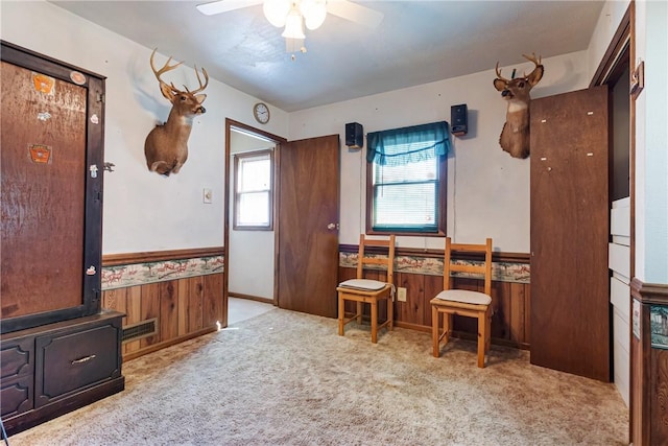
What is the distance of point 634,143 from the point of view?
152cm

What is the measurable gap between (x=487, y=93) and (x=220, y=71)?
8.29 feet

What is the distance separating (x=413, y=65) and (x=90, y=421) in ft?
11.3

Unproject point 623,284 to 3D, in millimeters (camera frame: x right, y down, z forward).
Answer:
(1714, 364, 1945)

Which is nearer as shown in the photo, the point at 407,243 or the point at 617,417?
the point at 617,417

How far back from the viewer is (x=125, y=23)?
7.86 feet

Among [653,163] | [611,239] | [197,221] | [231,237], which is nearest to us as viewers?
[653,163]

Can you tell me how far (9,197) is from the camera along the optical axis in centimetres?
171

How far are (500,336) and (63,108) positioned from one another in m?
3.67

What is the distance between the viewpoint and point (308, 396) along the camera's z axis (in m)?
2.05

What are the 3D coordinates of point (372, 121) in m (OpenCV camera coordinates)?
(0.43, -1.14, 3.71)

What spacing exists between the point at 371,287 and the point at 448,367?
3.01 feet

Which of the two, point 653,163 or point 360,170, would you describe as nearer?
point 653,163

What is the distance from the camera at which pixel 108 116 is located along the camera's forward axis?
97.4 inches

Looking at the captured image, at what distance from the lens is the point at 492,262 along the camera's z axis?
2994 mm

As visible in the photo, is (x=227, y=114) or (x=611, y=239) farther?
(x=227, y=114)

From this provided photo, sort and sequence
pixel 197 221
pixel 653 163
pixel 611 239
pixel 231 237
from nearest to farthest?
pixel 653 163
pixel 611 239
pixel 197 221
pixel 231 237

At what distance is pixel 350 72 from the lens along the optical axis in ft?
10.3

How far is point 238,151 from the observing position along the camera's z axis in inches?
194

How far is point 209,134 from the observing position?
10.7ft

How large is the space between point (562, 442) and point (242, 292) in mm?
4065

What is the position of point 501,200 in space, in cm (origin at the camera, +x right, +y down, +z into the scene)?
(153, -21, 301)

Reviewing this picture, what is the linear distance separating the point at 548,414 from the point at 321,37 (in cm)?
289
